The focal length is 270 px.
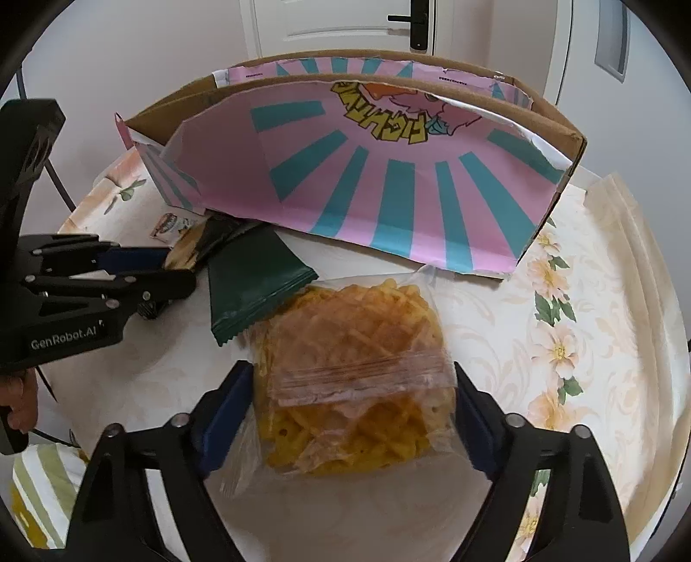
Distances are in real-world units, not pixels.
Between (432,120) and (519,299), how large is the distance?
113mm

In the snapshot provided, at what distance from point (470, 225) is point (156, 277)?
0.167 metres

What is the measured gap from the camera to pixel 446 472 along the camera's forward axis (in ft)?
0.293

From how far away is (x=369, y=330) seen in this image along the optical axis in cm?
10.0

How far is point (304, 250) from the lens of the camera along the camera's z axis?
0.160m

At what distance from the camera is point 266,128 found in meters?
0.110

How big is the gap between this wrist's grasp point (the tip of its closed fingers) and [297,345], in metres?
0.039

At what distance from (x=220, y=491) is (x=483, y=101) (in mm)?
195

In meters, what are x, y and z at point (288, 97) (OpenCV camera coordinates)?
(-0.025, -0.088, 0.093)

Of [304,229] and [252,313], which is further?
[304,229]

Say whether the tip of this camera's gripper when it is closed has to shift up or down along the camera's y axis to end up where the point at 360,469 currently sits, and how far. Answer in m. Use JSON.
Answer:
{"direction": "down", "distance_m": 0.025}

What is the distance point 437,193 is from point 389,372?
8.3cm

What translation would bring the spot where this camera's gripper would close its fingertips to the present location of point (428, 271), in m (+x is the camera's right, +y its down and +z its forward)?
(0.047, -0.050, 0.018)

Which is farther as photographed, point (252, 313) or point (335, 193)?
point (335, 193)

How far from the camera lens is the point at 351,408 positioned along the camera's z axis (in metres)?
0.084

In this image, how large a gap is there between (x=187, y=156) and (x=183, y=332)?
0.359 feet

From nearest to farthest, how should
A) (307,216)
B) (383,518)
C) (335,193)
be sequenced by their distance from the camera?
(383,518) → (335,193) → (307,216)

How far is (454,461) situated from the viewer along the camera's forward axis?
92mm

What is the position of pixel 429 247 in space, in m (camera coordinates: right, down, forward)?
(0.046, -0.026, 0.139)

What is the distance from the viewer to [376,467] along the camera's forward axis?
8.0cm

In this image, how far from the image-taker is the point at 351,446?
8.0 cm

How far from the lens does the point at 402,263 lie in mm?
152

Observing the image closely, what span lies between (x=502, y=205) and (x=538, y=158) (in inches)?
1.20

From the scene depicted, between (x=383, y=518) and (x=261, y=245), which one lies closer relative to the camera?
(x=383, y=518)

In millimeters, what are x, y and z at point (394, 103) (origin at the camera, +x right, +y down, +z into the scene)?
(19, -76, 84)

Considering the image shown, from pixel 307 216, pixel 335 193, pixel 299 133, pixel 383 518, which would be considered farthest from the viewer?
pixel 307 216

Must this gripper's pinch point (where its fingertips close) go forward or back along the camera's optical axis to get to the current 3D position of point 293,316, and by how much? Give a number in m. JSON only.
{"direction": "back", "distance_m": 0.021}
